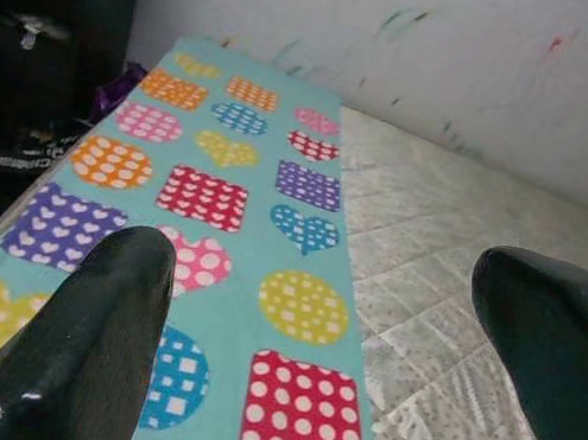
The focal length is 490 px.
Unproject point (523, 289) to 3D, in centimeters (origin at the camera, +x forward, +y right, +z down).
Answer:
(8.3, 4.0, 1.2)

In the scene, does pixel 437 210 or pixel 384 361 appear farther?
pixel 437 210

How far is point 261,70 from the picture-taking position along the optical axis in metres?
1.301

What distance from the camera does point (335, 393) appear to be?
54.5 centimetres

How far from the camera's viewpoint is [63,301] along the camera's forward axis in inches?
2.70

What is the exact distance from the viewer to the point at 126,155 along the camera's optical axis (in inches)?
29.81

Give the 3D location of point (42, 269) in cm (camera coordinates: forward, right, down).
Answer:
(52.3, -27.1, 5.4)

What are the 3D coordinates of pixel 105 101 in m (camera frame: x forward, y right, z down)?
(1.169, -0.451, -0.284)

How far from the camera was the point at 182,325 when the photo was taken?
539mm

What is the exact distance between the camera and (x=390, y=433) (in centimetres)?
53.4

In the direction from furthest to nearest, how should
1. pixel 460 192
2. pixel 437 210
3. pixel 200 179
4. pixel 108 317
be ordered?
pixel 460 192 → pixel 437 210 → pixel 200 179 → pixel 108 317

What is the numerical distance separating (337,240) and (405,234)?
0.582ft

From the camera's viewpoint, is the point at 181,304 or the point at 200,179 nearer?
the point at 181,304

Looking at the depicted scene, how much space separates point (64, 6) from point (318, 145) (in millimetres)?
586

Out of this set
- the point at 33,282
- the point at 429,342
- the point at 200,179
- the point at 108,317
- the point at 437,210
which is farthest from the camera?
the point at 437,210

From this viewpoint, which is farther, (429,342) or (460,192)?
(460,192)

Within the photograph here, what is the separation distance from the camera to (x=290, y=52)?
1.346 meters

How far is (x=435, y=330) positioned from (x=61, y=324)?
27.94 inches

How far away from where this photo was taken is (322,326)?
0.623 m

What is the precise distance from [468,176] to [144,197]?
947 mm

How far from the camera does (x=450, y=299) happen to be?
79.7cm

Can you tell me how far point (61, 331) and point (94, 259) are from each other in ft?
0.070
